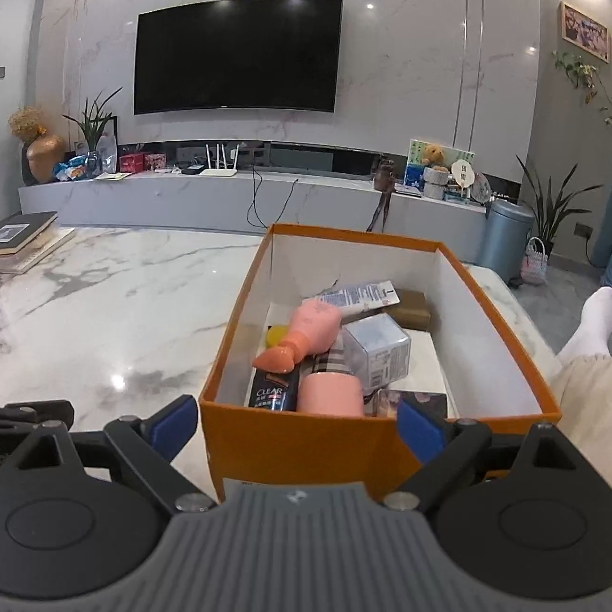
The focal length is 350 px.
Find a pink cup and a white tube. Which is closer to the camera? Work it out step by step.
Pink cup: pixel (329, 394), depth ≈ 25.9 cm
White tube: pixel (360, 294), depth ≈ 41.1 cm
Depths: 25.9 < 41.1
Answer: pink cup
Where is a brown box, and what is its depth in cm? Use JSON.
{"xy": [410, 304], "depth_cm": 40.3}
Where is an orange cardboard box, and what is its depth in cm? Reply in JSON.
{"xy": [304, 443], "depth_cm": 17.3}
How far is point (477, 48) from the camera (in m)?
1.343
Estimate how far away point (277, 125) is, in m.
1.761
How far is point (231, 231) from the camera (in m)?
1.866
